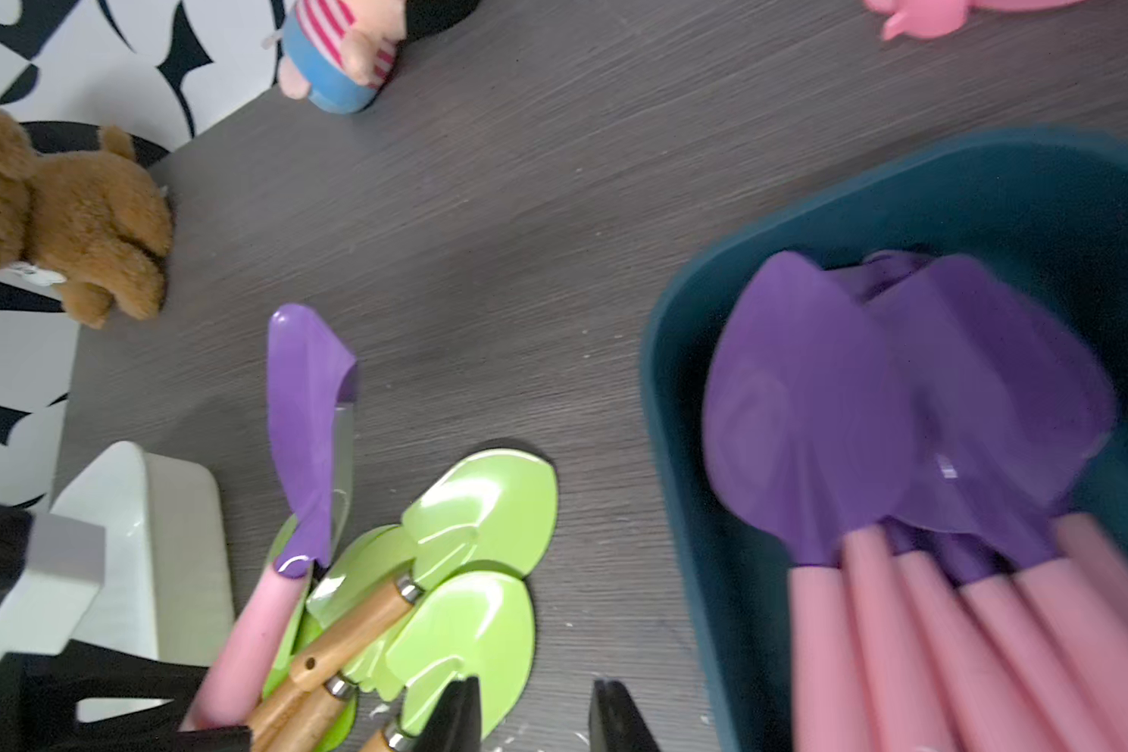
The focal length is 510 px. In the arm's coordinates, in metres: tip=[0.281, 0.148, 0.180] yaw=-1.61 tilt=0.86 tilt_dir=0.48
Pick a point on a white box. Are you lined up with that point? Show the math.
White box: at (175, 522)
Spot straight below the gripper: (691, 634)
Error right in the image ≈ -0.370 m
Error up in the image ≈ 0.045 m
Image right, in the arm's axes = (cos(yaw), sin(yaw)) = (cos(-1.61), sin(-1.61)) = (-0.039, -0.999)
Image up, in the arm's axes = (-sin(yaw), cos(yaw)) = (0.999, -0.039)
Move = error right * image right + error up * image up = -0.370 * (-0.039, -0.999) + 0.045 * (0.999, -0.039) = (0.059, 0.368) m
Goal = tip + move = (0.281, 0.148) + (0.059, 0.368) = (0.340, 0.516) m
Length of the move = sqrt(0.059^2 + 0.368^2) = 0.373 m
Lined up (within 0.02 m)? 0.373 >= 0.02, so no
